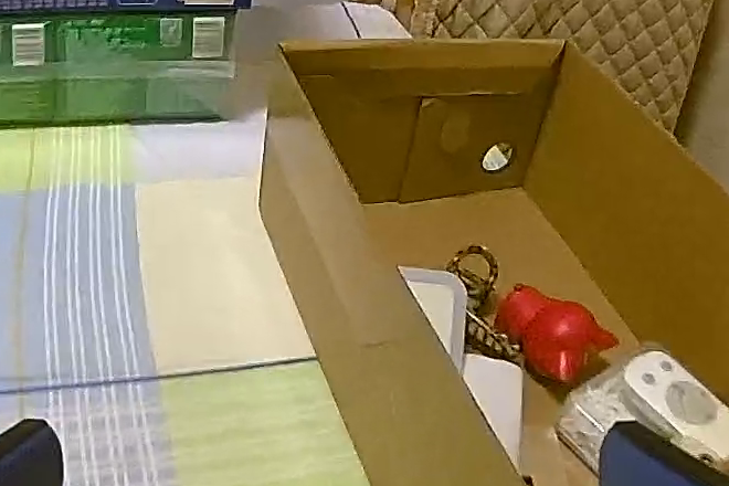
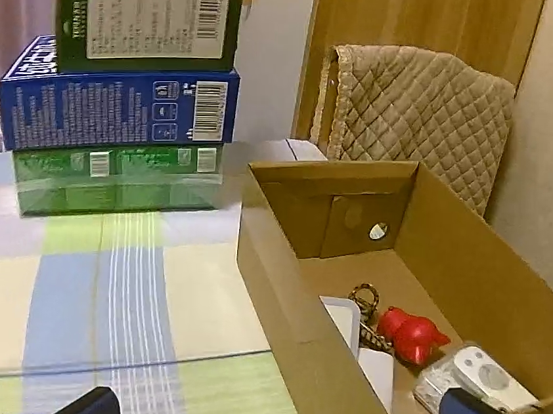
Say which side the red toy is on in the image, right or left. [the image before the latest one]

right

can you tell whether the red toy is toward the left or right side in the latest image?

right

